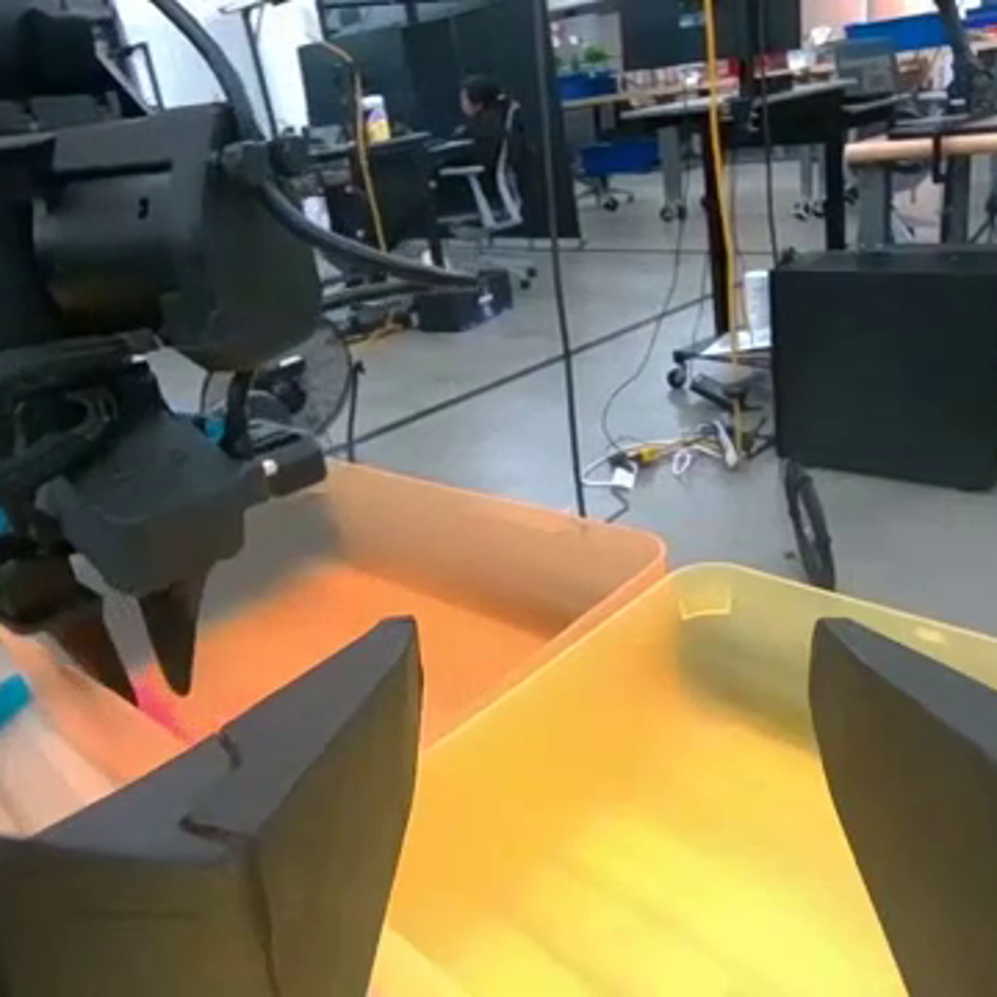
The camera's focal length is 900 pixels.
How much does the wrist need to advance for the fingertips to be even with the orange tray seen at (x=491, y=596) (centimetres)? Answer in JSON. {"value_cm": 29.3}
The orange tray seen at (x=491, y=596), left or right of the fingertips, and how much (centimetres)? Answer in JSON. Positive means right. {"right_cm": -3.3}
